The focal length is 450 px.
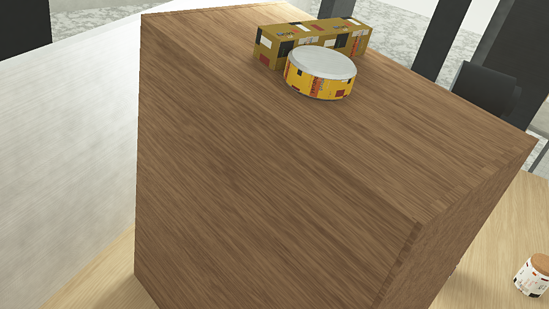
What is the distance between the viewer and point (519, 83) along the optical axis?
1841 mm

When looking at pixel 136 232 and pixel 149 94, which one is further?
pixel 136 232

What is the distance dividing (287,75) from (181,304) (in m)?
0.487

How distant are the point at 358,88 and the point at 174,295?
1.658 ft

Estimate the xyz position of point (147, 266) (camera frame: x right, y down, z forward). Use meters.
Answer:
(-0.244, 0.216, 0.876)

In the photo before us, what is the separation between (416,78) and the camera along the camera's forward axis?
643mm

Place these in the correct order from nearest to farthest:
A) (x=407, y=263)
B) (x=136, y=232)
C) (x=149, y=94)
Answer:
(x=407, y=263)
(x=149, y=94)
(x=136, y=232)

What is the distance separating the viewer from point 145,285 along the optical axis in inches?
36.06

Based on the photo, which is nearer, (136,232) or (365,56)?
(365,56)

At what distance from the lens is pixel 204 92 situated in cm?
56.6

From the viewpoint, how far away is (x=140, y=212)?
826 mm

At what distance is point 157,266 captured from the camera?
84.0 cm

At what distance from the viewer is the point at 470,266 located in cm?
116.6

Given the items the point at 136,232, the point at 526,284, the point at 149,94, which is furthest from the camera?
the point at 526,284

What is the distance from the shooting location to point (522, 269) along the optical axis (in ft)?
3.673

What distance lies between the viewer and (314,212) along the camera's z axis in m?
0.480

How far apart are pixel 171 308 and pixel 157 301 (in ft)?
0.199

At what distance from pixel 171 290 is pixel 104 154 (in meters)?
0.280

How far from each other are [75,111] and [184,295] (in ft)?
1.178

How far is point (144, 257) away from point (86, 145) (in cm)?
24.4

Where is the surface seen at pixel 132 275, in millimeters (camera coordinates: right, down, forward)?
(-295, 252, 944)

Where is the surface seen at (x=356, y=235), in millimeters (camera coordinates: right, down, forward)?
(80, 79, 443)

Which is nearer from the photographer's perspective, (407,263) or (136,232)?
(407,263)
